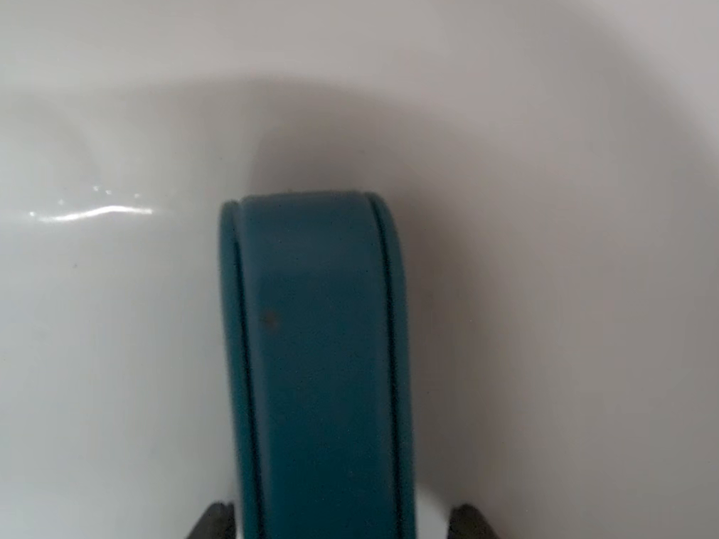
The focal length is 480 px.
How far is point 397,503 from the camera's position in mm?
76

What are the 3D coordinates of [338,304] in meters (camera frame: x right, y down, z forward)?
(-0.003, 0.005, 0.071)

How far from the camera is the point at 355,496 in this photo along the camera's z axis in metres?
0.07

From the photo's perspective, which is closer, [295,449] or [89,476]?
[295,449]

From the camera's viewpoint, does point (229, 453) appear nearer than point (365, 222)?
No

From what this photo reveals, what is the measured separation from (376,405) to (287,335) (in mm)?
17

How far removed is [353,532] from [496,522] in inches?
2.16

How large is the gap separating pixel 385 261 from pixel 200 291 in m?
0.04

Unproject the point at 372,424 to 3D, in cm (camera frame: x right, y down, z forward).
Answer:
(0.2, 2.2, 7.3)

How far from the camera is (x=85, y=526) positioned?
0.311 feet

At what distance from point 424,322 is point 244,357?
0.155 ft

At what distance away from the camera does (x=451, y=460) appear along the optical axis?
111mm

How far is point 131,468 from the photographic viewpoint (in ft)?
0.31

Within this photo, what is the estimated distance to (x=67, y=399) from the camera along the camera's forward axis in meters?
0.09

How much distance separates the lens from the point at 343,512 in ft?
0.24

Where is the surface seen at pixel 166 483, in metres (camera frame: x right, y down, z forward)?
(-0.040, 0.041, 0.097)

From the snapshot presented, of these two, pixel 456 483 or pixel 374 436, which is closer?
pixel 374 436

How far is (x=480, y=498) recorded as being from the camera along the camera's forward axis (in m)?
0.11

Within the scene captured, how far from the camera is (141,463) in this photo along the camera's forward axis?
0.314 feet

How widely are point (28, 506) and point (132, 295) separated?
0.04m
